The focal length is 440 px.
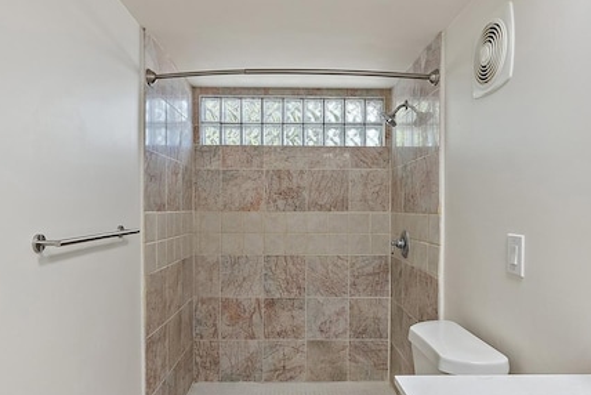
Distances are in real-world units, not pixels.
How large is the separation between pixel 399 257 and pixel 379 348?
74 cm

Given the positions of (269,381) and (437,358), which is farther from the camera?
(269,381)

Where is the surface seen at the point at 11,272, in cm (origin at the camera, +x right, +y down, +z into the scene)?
(-71, 19, 108)

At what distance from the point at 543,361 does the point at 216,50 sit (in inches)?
81.1

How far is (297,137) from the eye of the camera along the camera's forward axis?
3.17 meters

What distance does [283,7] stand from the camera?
1855mm

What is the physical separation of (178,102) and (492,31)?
183cm

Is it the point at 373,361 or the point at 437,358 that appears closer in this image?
the point at 437,358

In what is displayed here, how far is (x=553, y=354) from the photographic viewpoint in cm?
119

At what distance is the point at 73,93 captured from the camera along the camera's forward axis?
1.40 meters

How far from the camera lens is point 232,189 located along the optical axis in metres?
3.09

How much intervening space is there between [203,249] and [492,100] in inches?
84.5

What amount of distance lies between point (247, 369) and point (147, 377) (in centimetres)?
114

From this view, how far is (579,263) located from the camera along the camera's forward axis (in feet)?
3.60

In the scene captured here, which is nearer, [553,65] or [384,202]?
[553,65]

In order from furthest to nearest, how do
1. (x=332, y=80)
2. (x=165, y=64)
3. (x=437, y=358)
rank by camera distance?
(x=332, y=80), (x=165, y=64), (x=437, y=358)

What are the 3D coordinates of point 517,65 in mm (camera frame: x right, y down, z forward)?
(705, -418, 1404)

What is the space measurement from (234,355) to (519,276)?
2.22 meters

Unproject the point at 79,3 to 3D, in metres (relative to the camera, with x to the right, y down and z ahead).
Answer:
(-0.71, -0.63, 1.45)

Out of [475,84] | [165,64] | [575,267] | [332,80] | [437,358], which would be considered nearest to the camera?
[575,267]

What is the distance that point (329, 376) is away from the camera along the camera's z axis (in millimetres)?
3072

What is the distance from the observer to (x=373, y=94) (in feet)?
10.5

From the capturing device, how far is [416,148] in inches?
96.1
